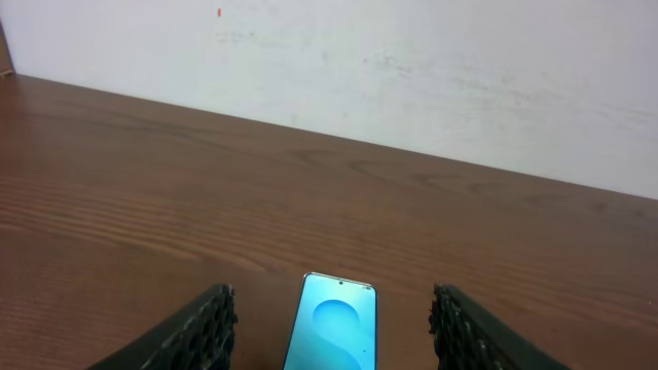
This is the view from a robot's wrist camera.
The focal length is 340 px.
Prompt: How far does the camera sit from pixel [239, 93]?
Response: Approx. 0.583 m

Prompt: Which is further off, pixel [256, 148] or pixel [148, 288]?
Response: Pixel [256, 148]

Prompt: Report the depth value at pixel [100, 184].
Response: Approx. 0.368 m

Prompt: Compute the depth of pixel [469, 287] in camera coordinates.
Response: Approx. 0.350 m

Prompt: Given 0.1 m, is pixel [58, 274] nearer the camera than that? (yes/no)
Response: No

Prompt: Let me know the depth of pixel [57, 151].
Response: Approx. 0.403 m

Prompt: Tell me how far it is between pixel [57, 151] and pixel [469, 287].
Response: Approx. 0.505 m

